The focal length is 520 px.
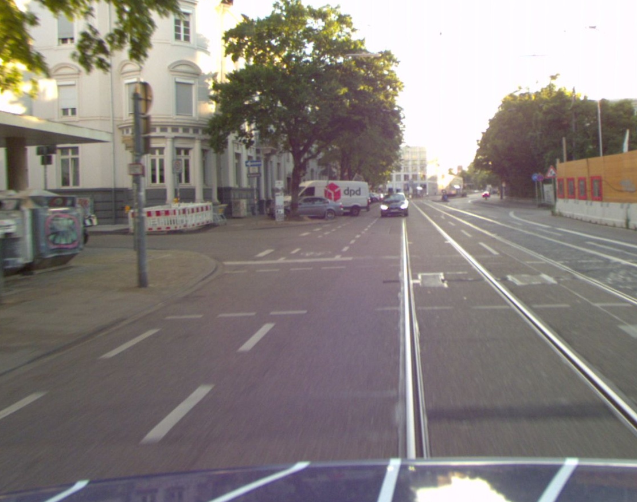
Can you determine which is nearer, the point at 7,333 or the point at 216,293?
the point at 7,333

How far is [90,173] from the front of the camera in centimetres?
2926

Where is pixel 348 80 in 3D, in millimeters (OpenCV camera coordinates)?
(1722, -8708, 25988)

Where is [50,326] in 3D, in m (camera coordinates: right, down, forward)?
(-3.49, 0.96, 7.80)

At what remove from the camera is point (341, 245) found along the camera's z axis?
16.4 meters

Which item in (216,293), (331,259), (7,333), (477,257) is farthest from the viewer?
(331,259)

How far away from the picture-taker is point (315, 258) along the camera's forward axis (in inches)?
546

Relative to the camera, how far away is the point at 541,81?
173 feet

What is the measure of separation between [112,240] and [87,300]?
529 inches

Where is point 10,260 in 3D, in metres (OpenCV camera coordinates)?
(-4.28, 0.09, 8.29)

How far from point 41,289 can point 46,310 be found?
166 centimetres

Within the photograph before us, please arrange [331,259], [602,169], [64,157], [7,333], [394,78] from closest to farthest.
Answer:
[7,333] → [331,259] → [602,169] → [394,78] → [64,157]

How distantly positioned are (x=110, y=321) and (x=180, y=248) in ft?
32.6

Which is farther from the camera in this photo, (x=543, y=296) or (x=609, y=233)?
(x=609, y=233)

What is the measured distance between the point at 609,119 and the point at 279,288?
37.3 meters

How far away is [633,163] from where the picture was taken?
710 inches

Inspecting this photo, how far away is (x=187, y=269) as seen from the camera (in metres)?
12.5

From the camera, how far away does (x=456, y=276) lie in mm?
9923

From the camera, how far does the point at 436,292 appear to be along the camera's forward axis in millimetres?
8545

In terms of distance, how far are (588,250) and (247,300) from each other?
9.18 m

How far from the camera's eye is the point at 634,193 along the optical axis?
18.2 m

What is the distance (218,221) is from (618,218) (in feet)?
67.4

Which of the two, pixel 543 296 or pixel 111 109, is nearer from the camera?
pixel 543 296
